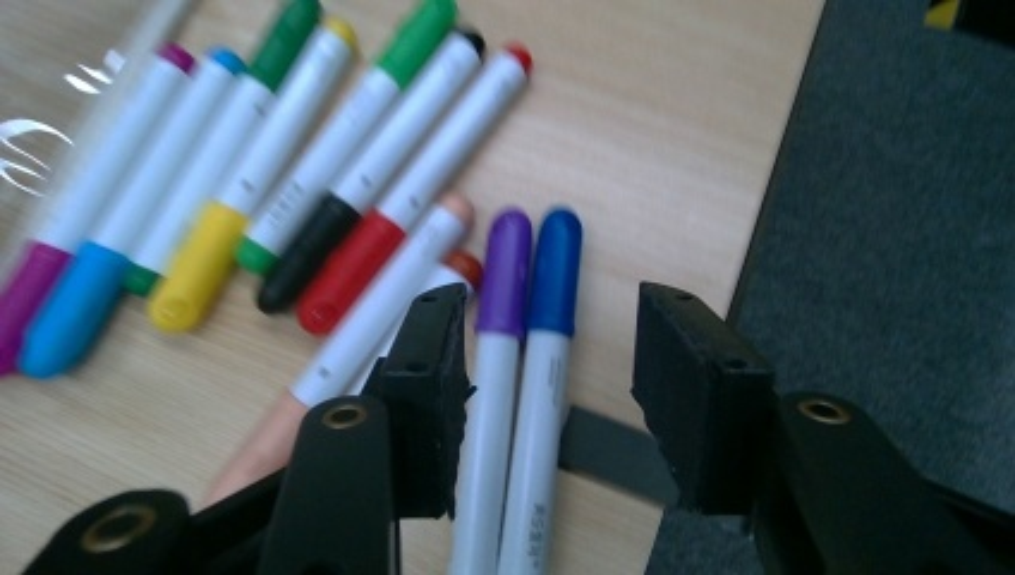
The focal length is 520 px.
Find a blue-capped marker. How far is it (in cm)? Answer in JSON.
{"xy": [80, 305], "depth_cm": 17.4}
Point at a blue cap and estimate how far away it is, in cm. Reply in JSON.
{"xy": [558, 247], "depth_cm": 18.3}
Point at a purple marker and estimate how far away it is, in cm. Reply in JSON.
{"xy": [80, 202], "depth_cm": 18.4}
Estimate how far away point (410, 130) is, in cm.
19.7
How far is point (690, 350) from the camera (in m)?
0.077
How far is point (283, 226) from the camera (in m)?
0.184
